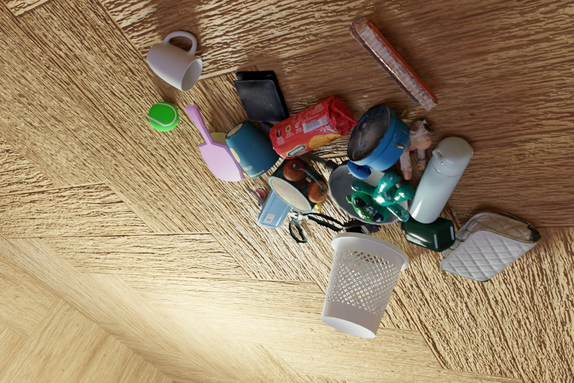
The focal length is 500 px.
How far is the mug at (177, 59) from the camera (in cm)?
95.9
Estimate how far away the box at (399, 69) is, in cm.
81.0
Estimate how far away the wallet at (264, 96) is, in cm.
98.7
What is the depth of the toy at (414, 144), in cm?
92.0
